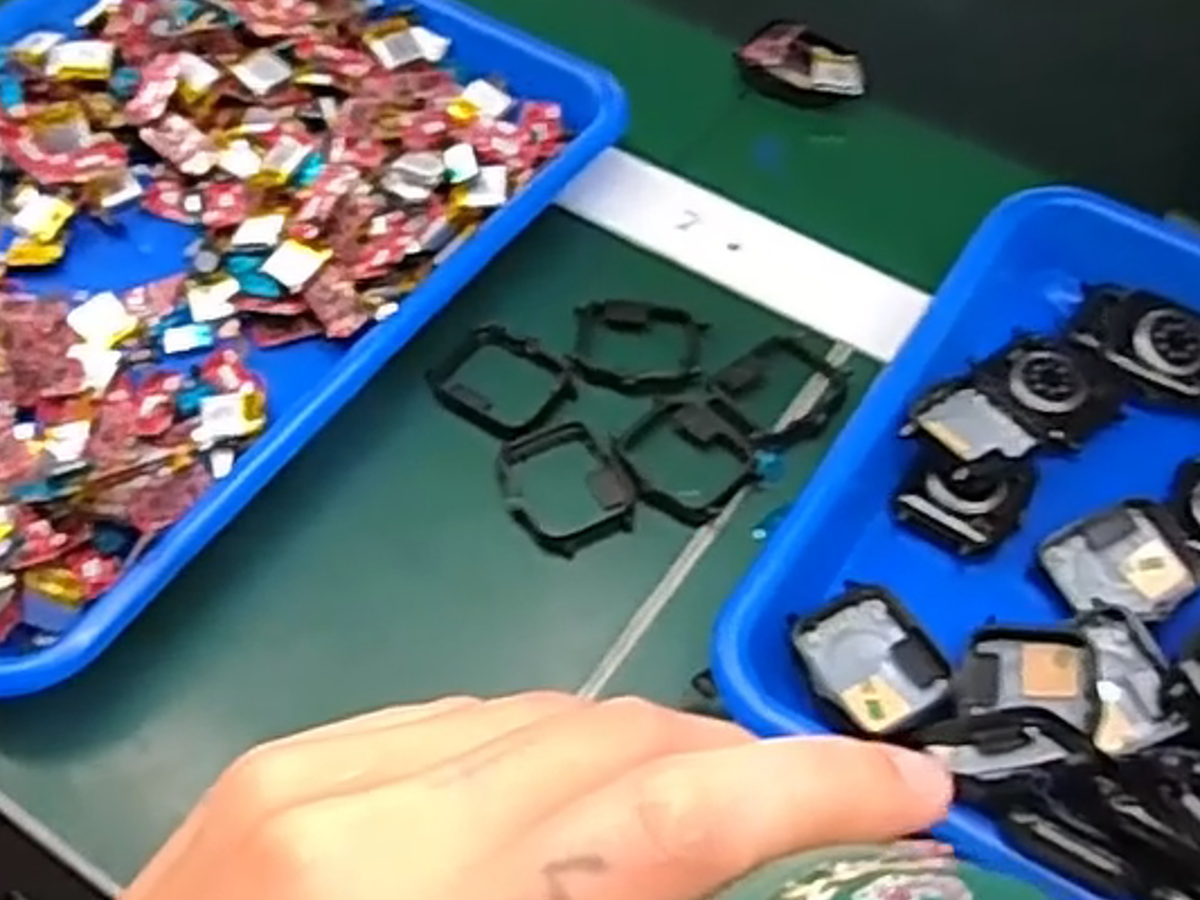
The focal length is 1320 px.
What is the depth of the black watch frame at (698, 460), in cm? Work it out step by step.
Opposite edges: (647, 413), (726, 510)
Real span ~ 4.3 cm
Apparent span = sqrt((726 - 647)**2 + (510 - 413)**2) = 125 px
Depth = focal length * real span / apparent span = 1320 * 4.3 / 125 = 45.4 cm
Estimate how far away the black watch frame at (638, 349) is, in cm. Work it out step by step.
Opposite edges: (568, 352), (704, 351)
Real span ~ 5.0 cm
Apparent span = sqrt((704 - 568)**2 + (352 - 351)**2) = 136 px
Depth = focal length * real span / apparent span = 1320 * 5.0 / 136 = 48.5 cm
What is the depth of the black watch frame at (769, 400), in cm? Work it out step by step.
Opposite edges: (751, 449), (843, 360)
Real span ~ 4.6 cm
Apparent span = sqrt((843 - 751)**2 + (449 - 360)**2) = 128 px
Depth = focal length * real span / apparent span = 1320 * 4.6 / 128 = 47.4 cm
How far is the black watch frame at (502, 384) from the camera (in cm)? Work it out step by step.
Opposite edges: (461, 340), (547, 424)
Real span ~ 4.3 cm
Apparent span = sqrt((547 - 461)**2 + (424 - 340)**2) = 120 px
Depth = focal length * real span / apparent span = 1320 * 4.3 / 120 = 47.3 cm
